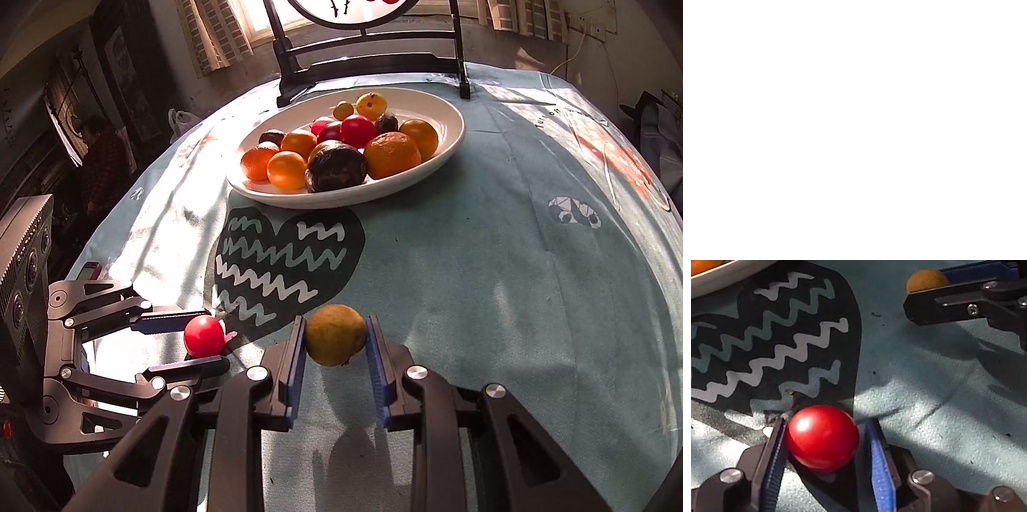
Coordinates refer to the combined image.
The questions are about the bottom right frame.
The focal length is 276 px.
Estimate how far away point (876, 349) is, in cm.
15.9
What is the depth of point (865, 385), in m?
0.146
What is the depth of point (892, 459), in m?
0.092
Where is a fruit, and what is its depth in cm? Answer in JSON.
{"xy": [926, 280], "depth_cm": 13.5}
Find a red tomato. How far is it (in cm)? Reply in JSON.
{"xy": [822, 437], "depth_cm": 10.5}
